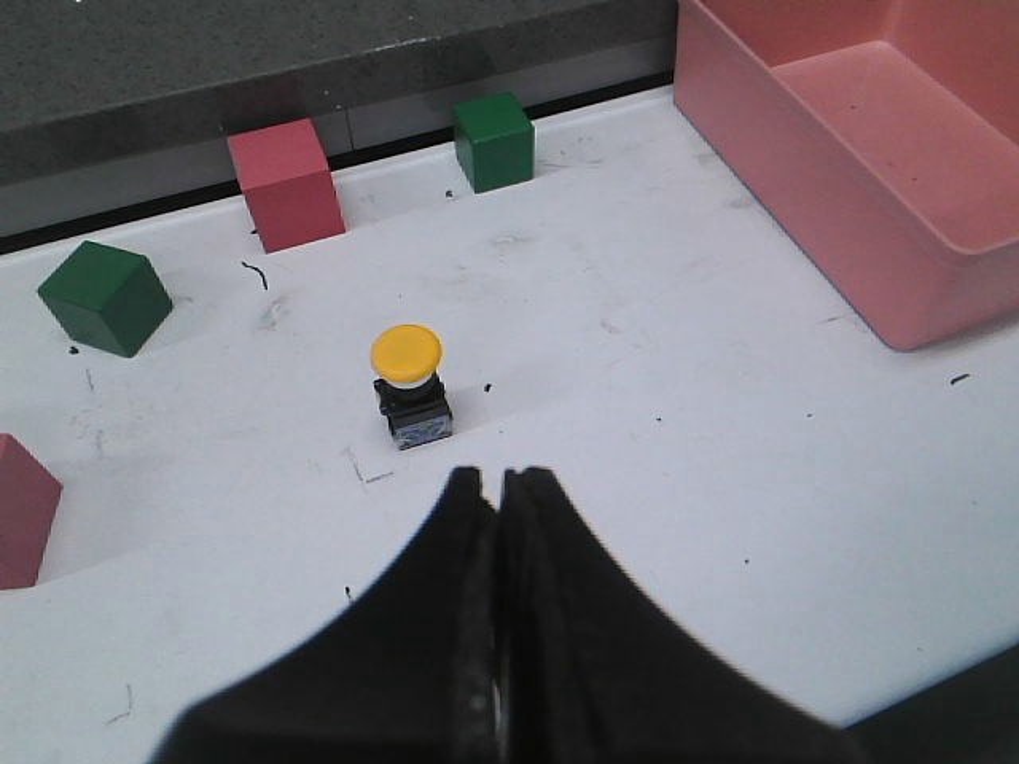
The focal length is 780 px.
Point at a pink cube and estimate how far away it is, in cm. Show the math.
Location: (281, 166)
Endpoints: (270, 128), (303, 243)
Apparent size = √((303 − 270)² + (243 − 128)²) = 120 px
Real size ≈ 8.1 cm
Distance = focal length × real size / apparent size = 780 × 8.1 / 120 = 52.6 cm
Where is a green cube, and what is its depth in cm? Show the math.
Location: (107, 298)
Endpoints: (70, 336), (147, 260)
Apparent size = √((147 − 70)² + (336 − 260)²) = 108 px
Real size ≈ 7.2 cm
Distance = focal length × real size / apparent size = 780 × 7.2 / 108 = 52.0 cm
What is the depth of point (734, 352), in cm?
50.1
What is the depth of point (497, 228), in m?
0.574
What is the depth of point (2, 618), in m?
0.404
